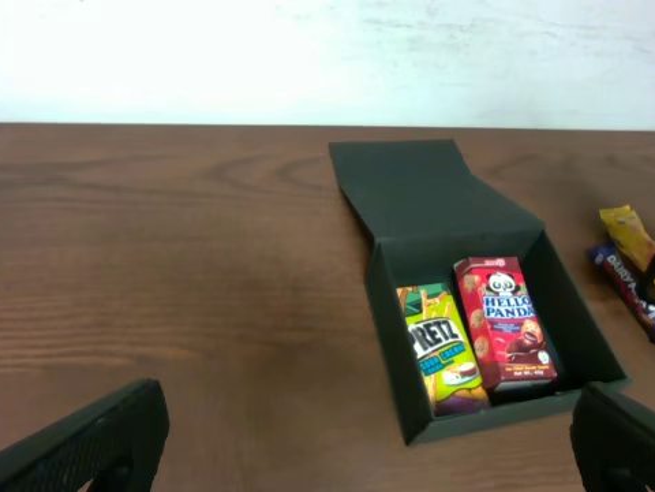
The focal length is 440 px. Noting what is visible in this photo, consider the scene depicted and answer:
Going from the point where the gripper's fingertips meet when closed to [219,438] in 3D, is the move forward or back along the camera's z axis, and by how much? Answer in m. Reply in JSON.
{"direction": "forward", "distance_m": 0.305}

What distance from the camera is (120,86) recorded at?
2.046 ft

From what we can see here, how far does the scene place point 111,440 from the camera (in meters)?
0.080

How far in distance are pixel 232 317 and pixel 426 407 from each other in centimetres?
21.9

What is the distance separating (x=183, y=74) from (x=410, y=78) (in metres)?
0.322

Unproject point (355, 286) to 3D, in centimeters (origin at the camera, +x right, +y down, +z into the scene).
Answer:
(3.3, 4.6, 50.6)

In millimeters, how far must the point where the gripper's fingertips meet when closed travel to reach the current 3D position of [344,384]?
357

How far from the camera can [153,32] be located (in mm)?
573

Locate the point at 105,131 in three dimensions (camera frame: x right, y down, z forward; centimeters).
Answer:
(-29.7, -15.4, 62.2)

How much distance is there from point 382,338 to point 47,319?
33.3 centimetres

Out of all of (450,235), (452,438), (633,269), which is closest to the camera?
(452,438)

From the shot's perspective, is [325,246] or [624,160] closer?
[325,246]

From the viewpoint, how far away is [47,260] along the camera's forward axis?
0.494m

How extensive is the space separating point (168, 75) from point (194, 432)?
0.461m

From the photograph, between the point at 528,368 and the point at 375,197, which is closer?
the point at 528,368

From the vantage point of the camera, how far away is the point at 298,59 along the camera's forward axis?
2.029ft

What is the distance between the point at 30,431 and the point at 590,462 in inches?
17.62

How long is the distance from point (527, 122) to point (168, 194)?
59.2cm

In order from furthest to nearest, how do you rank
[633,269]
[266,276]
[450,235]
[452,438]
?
[633,269] > [266,276] > [450,235] > [452,438]

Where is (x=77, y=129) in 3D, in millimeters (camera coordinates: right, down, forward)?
(-333, -156, 620)

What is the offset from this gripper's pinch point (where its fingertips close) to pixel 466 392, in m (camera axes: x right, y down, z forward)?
(0.122, 0.103, 0.308)

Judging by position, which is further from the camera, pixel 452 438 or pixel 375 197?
pixel 375 197

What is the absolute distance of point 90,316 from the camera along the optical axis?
460 millimetres

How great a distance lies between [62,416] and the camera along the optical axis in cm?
40.2

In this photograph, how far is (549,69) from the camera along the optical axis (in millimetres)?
668

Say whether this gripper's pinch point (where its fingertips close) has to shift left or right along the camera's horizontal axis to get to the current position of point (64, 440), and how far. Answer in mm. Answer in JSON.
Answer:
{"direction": "left", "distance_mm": 47}

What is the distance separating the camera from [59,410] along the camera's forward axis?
404 millimetres
